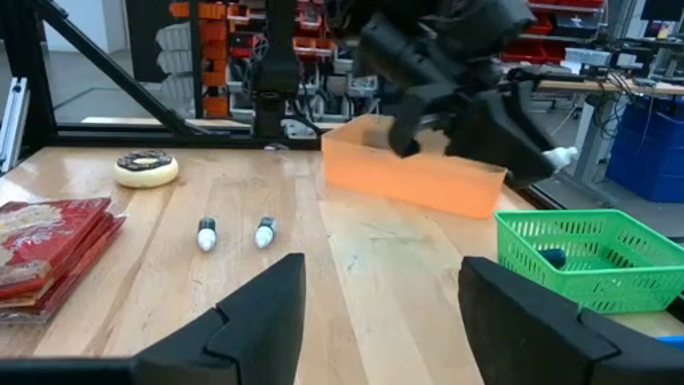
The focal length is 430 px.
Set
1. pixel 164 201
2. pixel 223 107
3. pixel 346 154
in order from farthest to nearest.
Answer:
pixel 223 107, pixel 346 154, pixel 164 201

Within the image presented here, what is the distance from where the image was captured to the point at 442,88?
0.34 m

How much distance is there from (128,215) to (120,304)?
17.1 cm

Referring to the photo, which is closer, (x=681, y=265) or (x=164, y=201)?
(x=681, y=265)

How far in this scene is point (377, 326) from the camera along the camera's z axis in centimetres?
36.3

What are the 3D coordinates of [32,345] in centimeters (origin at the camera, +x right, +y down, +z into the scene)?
(-22.9, 11.3, 31.5)

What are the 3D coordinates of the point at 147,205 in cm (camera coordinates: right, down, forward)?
(-24.3, 1.6, 53.6)

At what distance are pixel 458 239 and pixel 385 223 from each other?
0.09 metres

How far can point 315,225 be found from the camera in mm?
520

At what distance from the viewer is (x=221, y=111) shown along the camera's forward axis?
8.953 feet

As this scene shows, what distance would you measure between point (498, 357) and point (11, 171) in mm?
718

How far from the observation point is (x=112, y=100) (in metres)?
3.31

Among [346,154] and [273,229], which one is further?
[346,154]

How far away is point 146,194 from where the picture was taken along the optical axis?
564mm

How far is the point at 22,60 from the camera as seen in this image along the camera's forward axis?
643mm

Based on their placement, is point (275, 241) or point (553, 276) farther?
point (275, 241)

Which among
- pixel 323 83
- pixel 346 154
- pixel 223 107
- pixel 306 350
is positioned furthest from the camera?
pixel 223 107

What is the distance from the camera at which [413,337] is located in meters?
0.35

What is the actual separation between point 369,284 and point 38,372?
39.5 cm

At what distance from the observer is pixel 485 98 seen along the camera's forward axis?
1.104 ft

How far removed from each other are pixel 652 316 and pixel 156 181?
0.58 m

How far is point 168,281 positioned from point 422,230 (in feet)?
0.96

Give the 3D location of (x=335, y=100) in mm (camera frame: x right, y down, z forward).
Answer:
(-35, -532, 2516)
